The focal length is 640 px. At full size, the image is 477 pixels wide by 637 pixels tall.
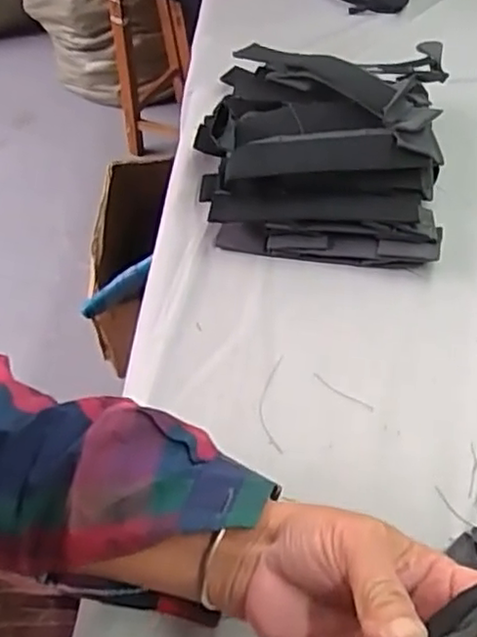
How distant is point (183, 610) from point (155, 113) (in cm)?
173.9

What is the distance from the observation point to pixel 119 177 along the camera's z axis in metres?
1.413

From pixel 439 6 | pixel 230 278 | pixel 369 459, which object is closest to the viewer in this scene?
pixel 369 459

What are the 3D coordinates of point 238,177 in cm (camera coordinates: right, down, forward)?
(-0.1, -12.4, 56.2)

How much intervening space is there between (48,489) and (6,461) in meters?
0.025

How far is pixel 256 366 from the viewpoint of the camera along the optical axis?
0.508m

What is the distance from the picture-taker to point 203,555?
1.115 ft

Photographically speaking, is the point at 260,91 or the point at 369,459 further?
the point at 260,91

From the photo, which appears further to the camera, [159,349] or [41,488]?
[159,349]

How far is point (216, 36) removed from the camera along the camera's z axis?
0.771m

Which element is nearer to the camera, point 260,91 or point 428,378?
point 428,378

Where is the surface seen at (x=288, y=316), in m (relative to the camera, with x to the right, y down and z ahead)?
(0.042, -0.003, 0.532)

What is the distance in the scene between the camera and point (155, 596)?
0.425 meters

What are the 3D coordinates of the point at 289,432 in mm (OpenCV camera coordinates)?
(38, 79, 476)

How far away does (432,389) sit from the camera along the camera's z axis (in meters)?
0.471

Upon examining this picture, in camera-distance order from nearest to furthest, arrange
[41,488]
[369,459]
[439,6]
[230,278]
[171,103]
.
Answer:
[41,488] < [369,459] < [230,278] < [439,6] < [171,103]

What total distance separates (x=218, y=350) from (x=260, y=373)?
0.133ft

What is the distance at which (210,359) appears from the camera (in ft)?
1.703

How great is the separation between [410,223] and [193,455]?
0.895 ft

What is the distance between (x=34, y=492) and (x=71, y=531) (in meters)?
0.026

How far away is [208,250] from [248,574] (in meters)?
0.313

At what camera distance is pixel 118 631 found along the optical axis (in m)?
0.419

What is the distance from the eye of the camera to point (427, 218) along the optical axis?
21.76 inches
